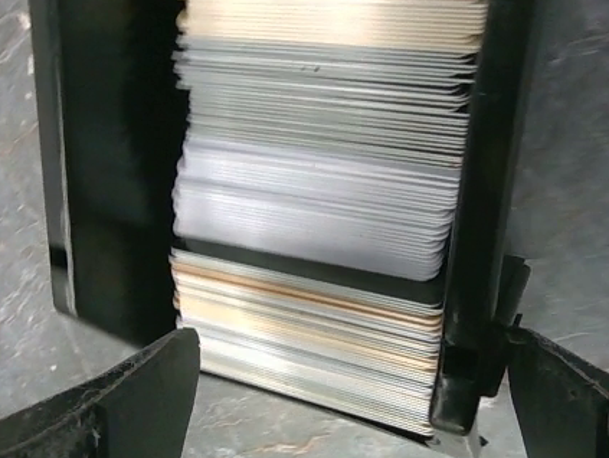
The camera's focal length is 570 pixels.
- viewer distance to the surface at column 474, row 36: 5.0in
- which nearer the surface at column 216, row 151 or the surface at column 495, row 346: the surface at column 495, row 346
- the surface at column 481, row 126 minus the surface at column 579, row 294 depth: -2.3in
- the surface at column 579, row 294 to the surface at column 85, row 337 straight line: 8.9in
